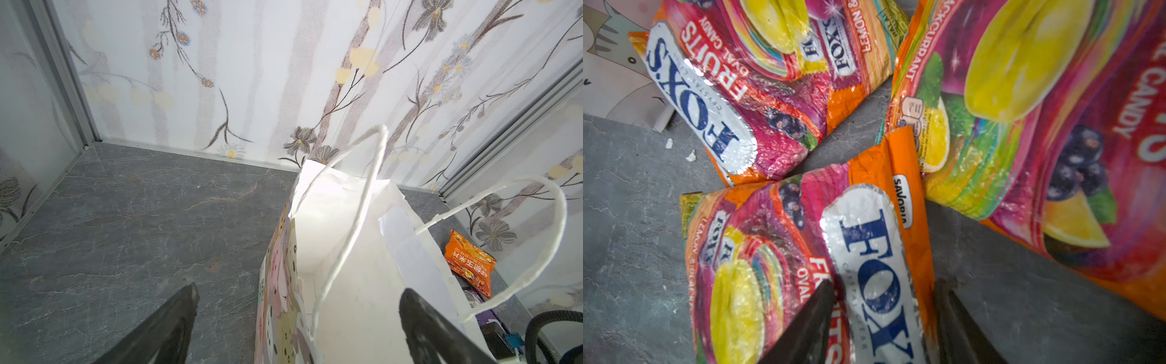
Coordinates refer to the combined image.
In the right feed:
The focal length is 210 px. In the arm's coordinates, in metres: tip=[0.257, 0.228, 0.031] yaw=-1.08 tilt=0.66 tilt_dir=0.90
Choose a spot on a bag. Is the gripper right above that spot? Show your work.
Bag: at (734, 94)
Where the gripper would land: (880, 292)
Offset right in the image ≈ -0.079 m
Offset up in the image ≈ 0.094 m
Image right, in the arm's axes = (cos(yaw), sin(yaw)) = (cos(-1.08), sin(-1.08)) = (0.471, -0.882)
Image up, in the arm's axes = (-sin(yaw), cos(yaw)) = (0.882, 0.471)
Move = offset right × image right + offset up × image up = -0.079 × (0.471, -0.882) + 0.094 × (0.882, 0.471) = (0.046, 0.114) m
New position = tip + move = (0.257, 0.228) + (0.046, 0.114) = (0.303, 0.342) m
Length of the move = √(0.046² + 0.114²) = 0.123 m
Lined up (within 0.02 m)? 0.123 ≥ 0.02, so no
